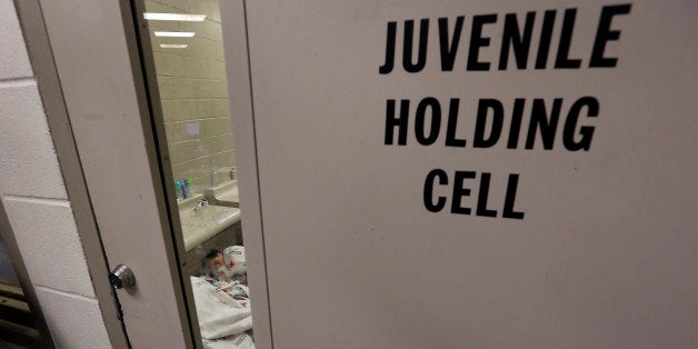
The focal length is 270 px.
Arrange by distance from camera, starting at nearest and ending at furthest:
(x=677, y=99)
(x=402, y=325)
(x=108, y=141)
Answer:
(x=677, y=99) → (x=402, y=325) → (x=108, y=141)

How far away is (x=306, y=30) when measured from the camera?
0.42 metres

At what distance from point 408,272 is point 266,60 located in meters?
0.44

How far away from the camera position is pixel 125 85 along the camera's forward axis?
21.3 inches

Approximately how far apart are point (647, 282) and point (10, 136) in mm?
1352

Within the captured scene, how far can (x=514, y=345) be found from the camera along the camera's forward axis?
0.46 meters

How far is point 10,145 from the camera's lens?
2.32 feet

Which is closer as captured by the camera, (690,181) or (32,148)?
(690,181)

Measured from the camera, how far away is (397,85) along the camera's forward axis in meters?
0.41

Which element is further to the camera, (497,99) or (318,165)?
(318,165)

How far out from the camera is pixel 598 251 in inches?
15.3

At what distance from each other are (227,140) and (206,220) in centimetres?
78

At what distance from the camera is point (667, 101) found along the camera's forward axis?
12.9 inches

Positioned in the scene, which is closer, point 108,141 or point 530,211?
point 530,211

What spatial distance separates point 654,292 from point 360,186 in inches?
17.4

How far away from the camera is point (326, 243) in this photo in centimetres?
51

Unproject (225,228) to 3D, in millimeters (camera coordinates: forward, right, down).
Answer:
(1762, -805, 350)

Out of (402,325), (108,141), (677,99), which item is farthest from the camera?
(108,141)

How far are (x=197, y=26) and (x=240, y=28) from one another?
1.88 meters

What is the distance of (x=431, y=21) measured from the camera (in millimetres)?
376

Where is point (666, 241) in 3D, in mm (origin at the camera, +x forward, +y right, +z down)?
(363, 425, 90)

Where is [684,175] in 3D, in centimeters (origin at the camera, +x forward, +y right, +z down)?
(34, 42, 0)

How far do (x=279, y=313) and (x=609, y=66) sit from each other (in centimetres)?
68
